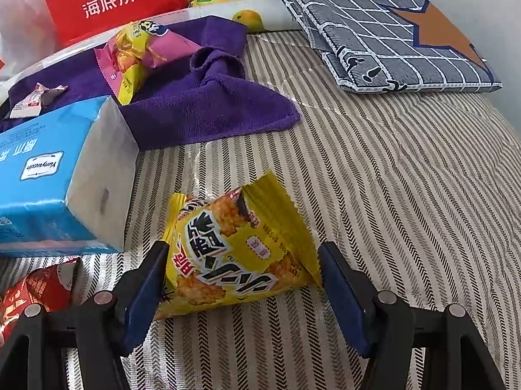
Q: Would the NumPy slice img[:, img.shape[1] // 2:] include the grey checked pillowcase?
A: Yes.
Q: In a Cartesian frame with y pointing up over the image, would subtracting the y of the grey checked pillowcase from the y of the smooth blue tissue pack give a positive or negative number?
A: Negative.
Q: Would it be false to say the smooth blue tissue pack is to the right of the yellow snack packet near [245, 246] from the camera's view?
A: Yes.
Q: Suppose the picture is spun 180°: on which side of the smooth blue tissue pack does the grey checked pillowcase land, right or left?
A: Left.
